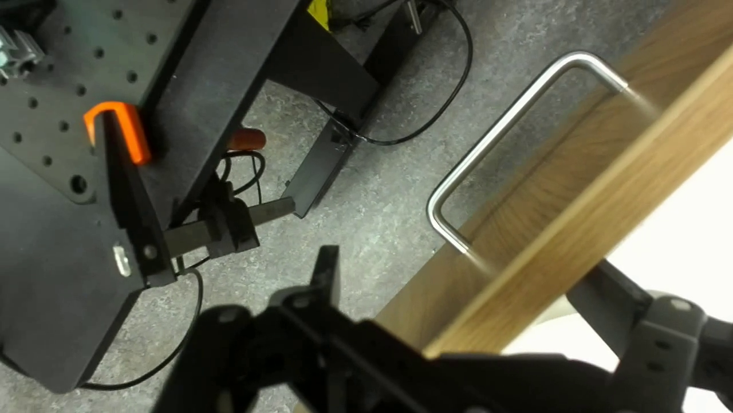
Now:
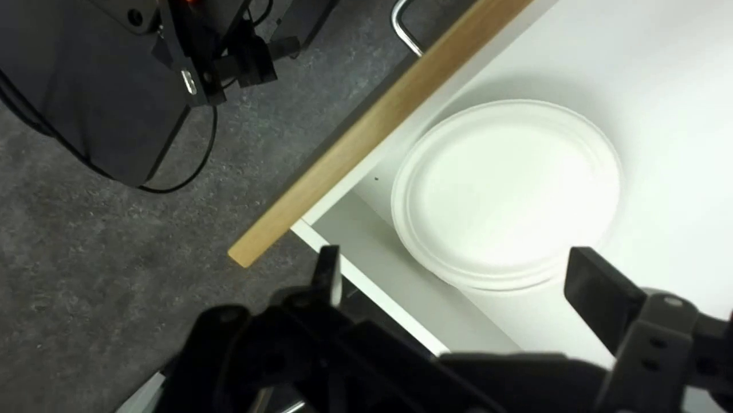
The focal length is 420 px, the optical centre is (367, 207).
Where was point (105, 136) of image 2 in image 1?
[32, 329]
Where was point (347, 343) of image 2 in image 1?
on the gripper
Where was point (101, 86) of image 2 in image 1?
[35, 266]
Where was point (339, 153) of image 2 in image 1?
hidden
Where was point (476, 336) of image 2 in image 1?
out of view
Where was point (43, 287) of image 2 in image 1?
out of view
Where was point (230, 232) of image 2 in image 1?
hidden
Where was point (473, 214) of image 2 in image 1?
out of view
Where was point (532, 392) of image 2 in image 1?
on the gripper
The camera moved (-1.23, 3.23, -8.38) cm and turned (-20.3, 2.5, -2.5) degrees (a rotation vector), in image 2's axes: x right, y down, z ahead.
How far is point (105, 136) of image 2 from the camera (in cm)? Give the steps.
In image 1: (32, 329)
Lens distortion: small
Corrected for the turn = (32, 329) rotated by (20.3, -2.5, 2.5) degrees = (11, 163)
Shift in x = 11 - 105 = -94 px
Pixels from centre = 11 - 367 = -356 px
Depth = (focal length * move right - pixels from centre * move ahead) / shift = (420 * (-1.23) - (-356) * (-8.38)) / (-94) = (-516.6 - 2983.28) / (-94) = -3499.88 / (-94) = 37.2 cm
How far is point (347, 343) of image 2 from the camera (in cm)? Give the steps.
In image 1: it moves with the camera, so can't triangulate
Estimated depth: about 9.1 cm
